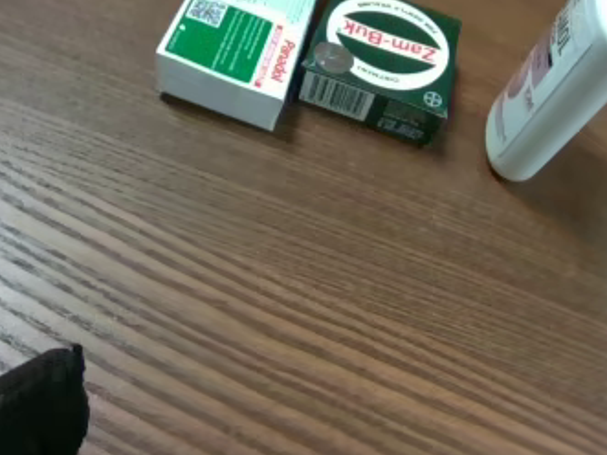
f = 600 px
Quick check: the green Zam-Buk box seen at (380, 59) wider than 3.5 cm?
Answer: yes
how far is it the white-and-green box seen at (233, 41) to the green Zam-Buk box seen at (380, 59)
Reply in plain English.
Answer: About 6.2 cm.
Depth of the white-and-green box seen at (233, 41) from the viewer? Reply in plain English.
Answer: It's about 23.6 cm away.
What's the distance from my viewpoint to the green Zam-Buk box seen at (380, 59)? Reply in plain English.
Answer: 25.6 cm from the camera.
